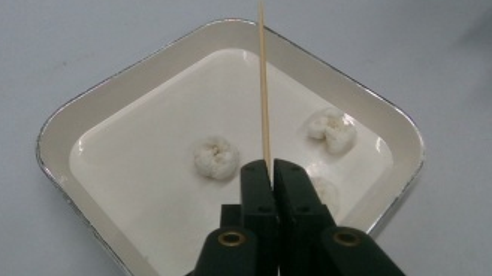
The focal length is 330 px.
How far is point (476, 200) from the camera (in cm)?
16.4
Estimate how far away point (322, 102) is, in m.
0.19
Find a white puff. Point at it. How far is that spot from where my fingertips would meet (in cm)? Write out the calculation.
Where the fingertips would meet: at (264, 190), depth ≈ 11.4 cm
White puff: at (217, 155), depth ≈ 16.2 cm
Ahead = object depth - fingertip depth = 16.2 - 11.4 = 4.8 cm
Right of the fingertips ≈ -1.9 cm
Down from the fingertips ≈ -1.4 cm
Straight-line distance = √(ahead² + right² + down²) = √(4.8² + (-1.9)² + (-1.4)²) = 5.3 cm
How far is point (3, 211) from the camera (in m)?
0.15
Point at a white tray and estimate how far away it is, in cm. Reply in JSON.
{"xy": [118, 138], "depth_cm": 17.7}
